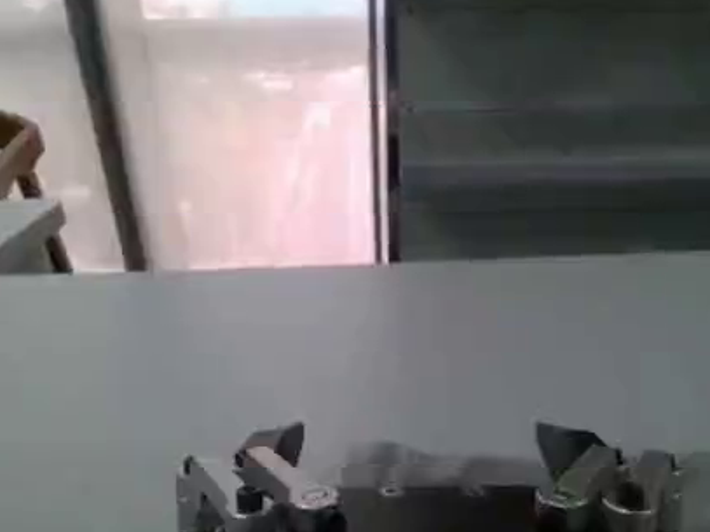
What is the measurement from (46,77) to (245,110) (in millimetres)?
500

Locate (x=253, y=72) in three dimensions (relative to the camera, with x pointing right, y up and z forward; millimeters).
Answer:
(-246, 475, 1453)

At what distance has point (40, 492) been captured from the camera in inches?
9.49

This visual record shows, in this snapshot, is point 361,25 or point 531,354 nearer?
point 531,354

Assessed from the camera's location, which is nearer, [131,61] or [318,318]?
[318,318]

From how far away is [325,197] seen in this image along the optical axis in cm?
157.1

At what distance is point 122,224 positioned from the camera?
1.625m

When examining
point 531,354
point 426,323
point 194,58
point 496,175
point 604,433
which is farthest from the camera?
point 194,58

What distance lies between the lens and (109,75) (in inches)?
58.47

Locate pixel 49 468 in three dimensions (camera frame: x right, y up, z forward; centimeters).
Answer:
(-13.4, -8.9, 25.5)

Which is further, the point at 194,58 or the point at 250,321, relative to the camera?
the point at 194,58

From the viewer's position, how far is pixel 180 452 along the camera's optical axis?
10.20 inches

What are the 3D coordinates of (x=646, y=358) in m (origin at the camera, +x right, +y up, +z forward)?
(0.161, -0.051, 0.306)

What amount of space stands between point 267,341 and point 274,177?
49.48 inches

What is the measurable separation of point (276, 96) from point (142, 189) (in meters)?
0.453

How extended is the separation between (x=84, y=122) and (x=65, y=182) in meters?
0.181

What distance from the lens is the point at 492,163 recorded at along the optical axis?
0.930 meters

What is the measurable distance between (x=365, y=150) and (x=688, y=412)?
4.301 feet

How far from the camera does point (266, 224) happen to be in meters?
1.608

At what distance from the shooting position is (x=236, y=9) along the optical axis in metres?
1.399

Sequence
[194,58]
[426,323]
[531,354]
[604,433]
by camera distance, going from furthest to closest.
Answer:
[194,58] > [426,323] > [531,354] > [604,433]

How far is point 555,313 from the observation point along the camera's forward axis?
356 millimetres

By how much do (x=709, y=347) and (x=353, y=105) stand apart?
1.258m
